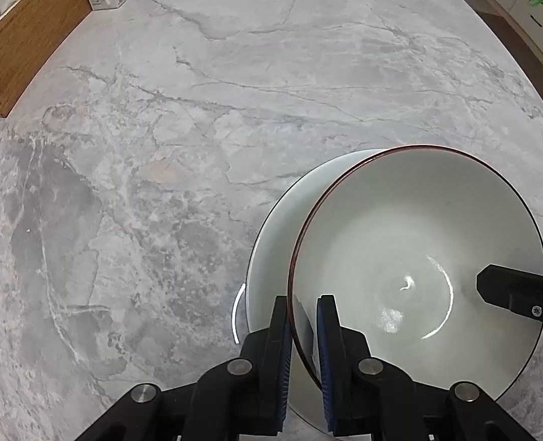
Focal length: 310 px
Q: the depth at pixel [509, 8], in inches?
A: 64.1 in
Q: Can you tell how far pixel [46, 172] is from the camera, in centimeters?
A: 22.8 cm
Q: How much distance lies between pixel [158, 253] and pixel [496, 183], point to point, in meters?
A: 0.204 m
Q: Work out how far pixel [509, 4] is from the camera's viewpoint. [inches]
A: 63.2 in
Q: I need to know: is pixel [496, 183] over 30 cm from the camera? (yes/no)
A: No
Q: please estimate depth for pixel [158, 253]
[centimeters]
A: 20.5 cm
